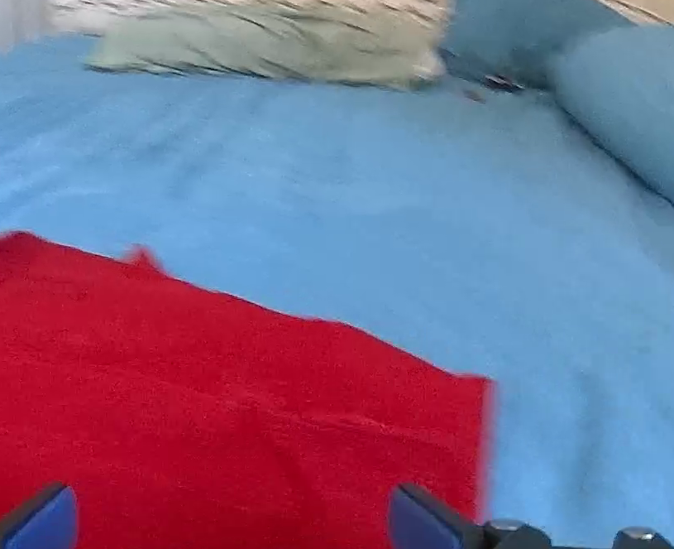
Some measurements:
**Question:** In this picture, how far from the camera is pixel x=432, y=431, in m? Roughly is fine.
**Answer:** 0.21 m

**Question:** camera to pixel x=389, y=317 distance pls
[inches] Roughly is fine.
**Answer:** 11 in

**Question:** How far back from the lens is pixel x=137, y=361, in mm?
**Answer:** 228 mm

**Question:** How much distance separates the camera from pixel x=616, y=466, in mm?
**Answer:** 207 mm

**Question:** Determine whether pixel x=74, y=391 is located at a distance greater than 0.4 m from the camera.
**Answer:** no

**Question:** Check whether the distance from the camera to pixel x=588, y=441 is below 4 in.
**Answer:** no

